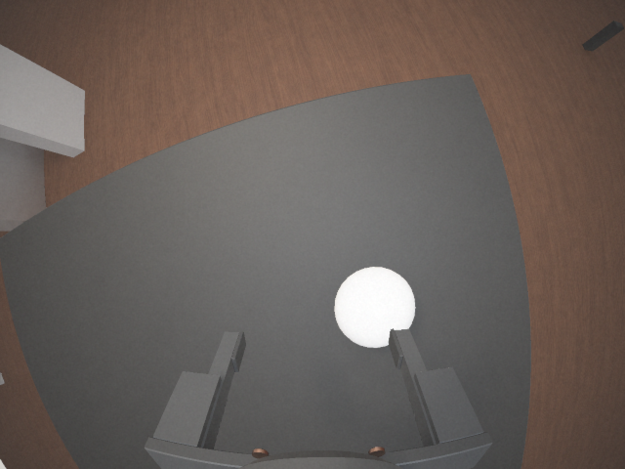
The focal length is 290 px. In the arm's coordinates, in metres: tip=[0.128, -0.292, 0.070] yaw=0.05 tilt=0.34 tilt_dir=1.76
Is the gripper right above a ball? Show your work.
Ball: pixel (374, 306)
Going straight down, the gripper lands at: (322, 293)
Gap right in the picture ≈ 0.039 m
Gap up in the picture ≈ 0.003 m
Picture right, in the arm's axes = (cos(yaw), sin(yaw)) = (cos(0.05), sin(0.05)) = (0.999, 0.050)
Picture up, in the arm's axes = (-sin(yaw), cos(yaw)) = (-0.050, 0.999)
Move = gap right × picture right + gap up × picture up = 0.039 × (0.999, 0.050) + 0.003 × (-0.050, 0.999) = (0.039, 0.005) m
New position = tip + move = (0.128, -0.292) + (0.039, 0.005) = (0.167, -0.287) m
Length of the move = √(0.039² + 0.005²) = 0.039 m
Lined up (within 0.02 m)? 0.039 ≥ 0.02, so no
